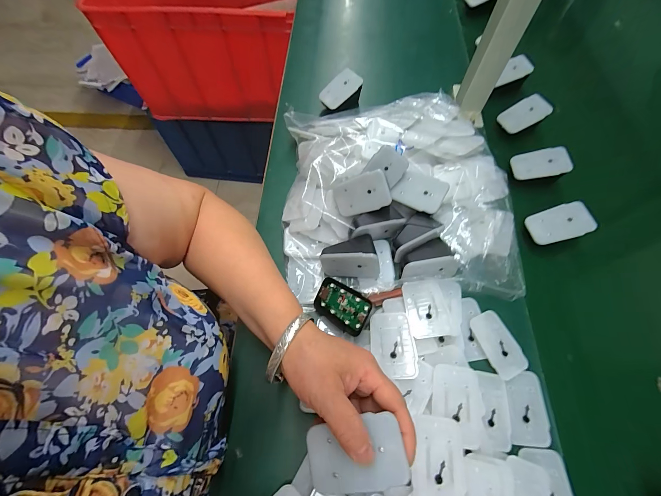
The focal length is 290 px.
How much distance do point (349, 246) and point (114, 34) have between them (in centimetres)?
93.2

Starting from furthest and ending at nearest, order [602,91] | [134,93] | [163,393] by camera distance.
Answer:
[134,93]
[602,91]
[163,393]

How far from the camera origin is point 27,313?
15.2 cm

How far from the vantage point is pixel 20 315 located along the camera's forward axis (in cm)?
14.9

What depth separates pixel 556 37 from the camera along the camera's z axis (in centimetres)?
106.6

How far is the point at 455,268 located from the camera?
1.149 feet

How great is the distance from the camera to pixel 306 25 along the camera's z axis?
1.977ft

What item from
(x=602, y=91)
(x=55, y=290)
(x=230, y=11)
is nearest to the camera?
(x=55, y=290)

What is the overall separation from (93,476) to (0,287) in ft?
0.392

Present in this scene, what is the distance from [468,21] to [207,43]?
665 millimetres

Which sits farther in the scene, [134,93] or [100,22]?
[134,93]

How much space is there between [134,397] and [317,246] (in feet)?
0.787

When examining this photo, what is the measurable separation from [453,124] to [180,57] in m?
0.817

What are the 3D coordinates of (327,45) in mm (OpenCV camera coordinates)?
(-6, -398, 569)

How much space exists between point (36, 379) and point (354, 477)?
197mm

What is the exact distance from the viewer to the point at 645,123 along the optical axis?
3.444 ft

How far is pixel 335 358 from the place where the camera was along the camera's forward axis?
220mm

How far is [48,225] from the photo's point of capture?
0.166 m

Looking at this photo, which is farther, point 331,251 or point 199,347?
point 331,251

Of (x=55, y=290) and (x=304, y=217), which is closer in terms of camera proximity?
(x=55, y=290)

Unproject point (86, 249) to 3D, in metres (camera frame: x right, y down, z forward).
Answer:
(-0.153, 0.001, 0.181)

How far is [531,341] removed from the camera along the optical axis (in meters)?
0.357

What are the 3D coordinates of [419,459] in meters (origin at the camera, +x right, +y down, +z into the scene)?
(0.080, 0.189, 0.259)
